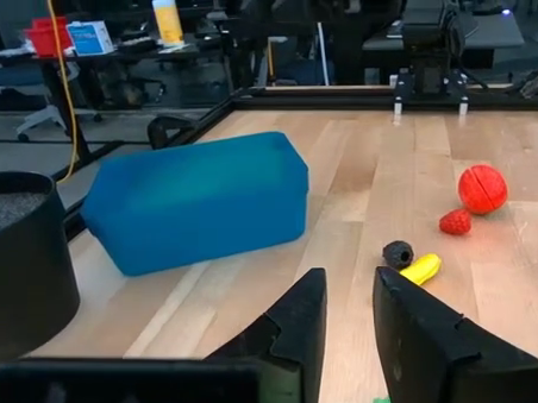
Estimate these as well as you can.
### The gripper needs to line up with the dark pot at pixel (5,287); what side-to-side move does that take?
Left by 8.0 inches.

### How far do you have to raise or lower the gripper, in its own frame, to point straight at the dark pot?
Down by 2.6 inches.

### Please report the distance between the lens and the dark pot.
9.2 inches.

